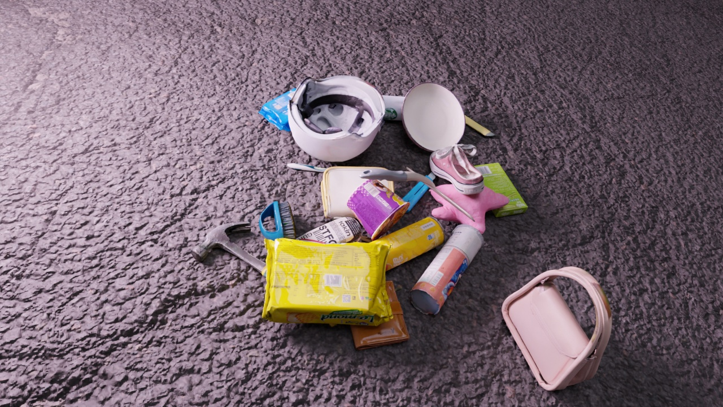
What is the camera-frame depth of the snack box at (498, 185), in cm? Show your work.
Opposite edges: (491, 163), (512, 215)
True span across the view ≈ 13.9 cm
Span in the image = √((512 − 491)² + (215 − 163)²) = 56 px
Focal length ≈ 520 px
Depth = focal length × true span / span in the image = 520 × 13.9 / 56 = 129.1 cm
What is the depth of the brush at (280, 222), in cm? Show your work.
Opposite edges: (274, 200), (274, 239)
True span across the view ≈ 8.0 cm
Span in the image = 239 − 200 = 39 px
Depth = focal length × true span / span in the image = 520 × 8.0 / 39 = 106.7 cm
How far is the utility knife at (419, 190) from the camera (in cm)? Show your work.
Opposite edges: (436, 177), (406, 210)
True span across the view ≈ 10.8 cm
Span in the image = √((436 − 406)² + (210 − 177)²) = 45 px
Depth = focal length × true span / span in the image = 520 × 10.8 / 45 = 124.8 cm
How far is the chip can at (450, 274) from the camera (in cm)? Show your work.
Opposite edges: (473, 227), (419, 310)
True span across the view ≈ 20.7 cm
Span in the image = √((473 − 419)² + (310 − 227)²) = 99 px
Depth = focal length × true span / span in the image = 520 × 20.7 / 99 = 108.7 cm
